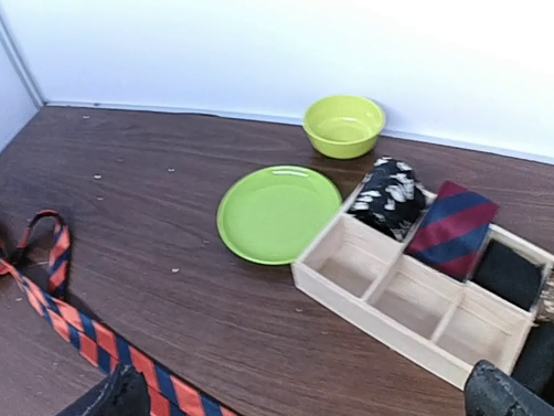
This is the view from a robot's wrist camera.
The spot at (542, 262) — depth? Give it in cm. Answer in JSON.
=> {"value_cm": 32.4}
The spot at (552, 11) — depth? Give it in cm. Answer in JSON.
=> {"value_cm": 32.7}
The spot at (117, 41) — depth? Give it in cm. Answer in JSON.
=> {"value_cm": 60.0}
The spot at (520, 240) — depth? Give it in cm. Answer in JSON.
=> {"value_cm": 33.6}
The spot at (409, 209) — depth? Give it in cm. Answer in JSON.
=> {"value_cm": 36.5}
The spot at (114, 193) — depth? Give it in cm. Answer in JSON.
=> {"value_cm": 54.6}
